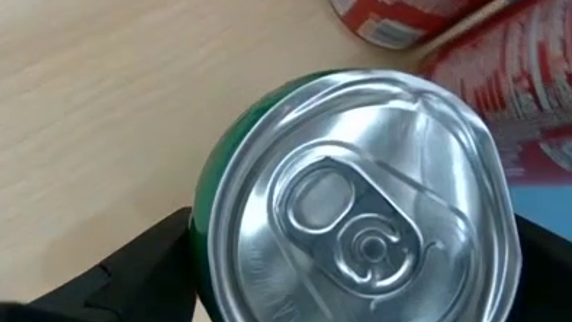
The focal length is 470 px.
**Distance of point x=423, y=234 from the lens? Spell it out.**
eight centimetres

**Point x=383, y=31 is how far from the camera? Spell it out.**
seventeen centimetres

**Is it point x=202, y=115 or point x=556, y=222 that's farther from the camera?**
point x=556, y=222

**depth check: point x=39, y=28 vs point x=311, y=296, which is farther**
point x=39, y=28

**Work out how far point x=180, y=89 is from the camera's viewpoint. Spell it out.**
twenty centimetres

